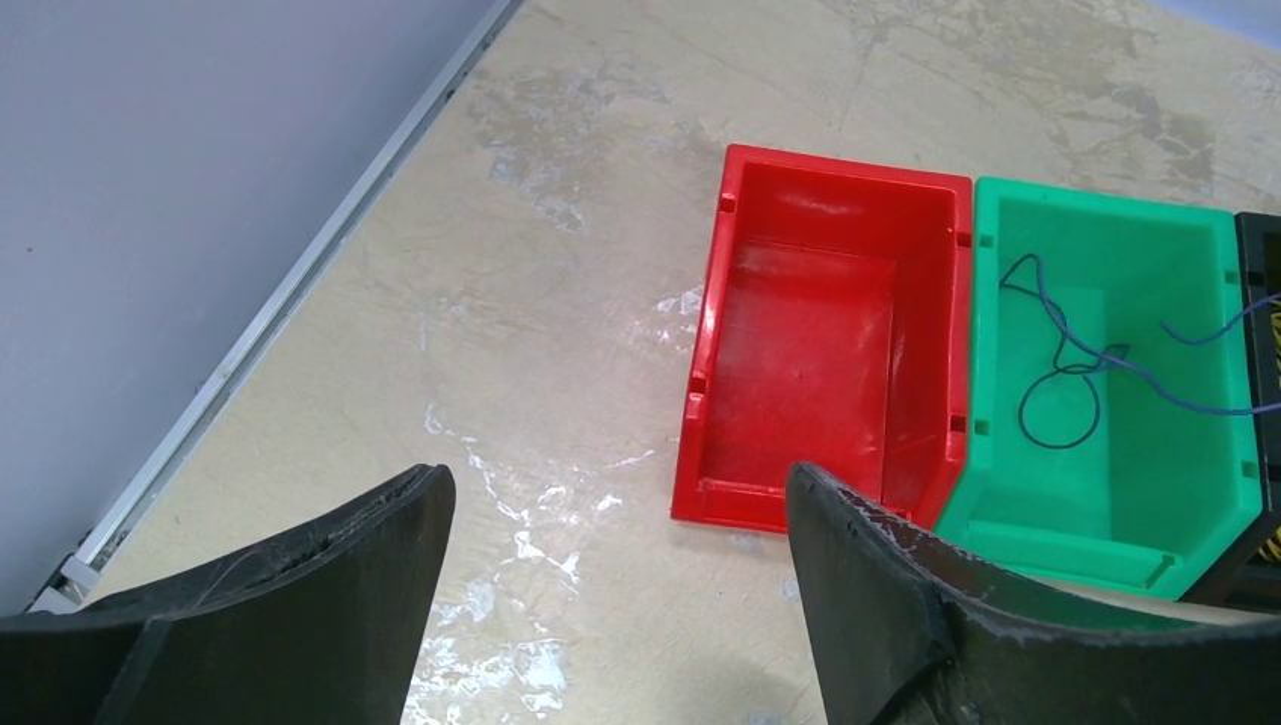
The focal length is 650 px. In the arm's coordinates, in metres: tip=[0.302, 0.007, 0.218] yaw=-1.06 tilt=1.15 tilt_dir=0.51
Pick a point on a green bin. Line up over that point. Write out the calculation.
Green bin: at (1118, 512)
Where the gripper would land: (633, 537)
Offset right in the image ~ 0.250 m
Offset up in the image ~ 0.011 m
Image right, in the arm's axes = (cos(yaw), sin(yaw)) = (cos(-1.06), sin(-1.06)) = (0.489, -0.872)
Image up, in the arm's axes = (-sin(yaw), cos(yaw)) = (0.872, 0.489)
Move = offset right * image right + offset up * image up = 0.250 * (0.489, -0.872) + 0.011 * (0.872, 0.489) = (0.132, -0.213) m
Goal = tip + move = (0.302, 0.007) + (0.132, -0.213) = (0.434, -0.206) m
Distance to move = sqrt(0.132**2 + (-0.213)**2) = 0.251 m
Already lined up (within 0.02 m)? 0.251 >= 0.02, so no
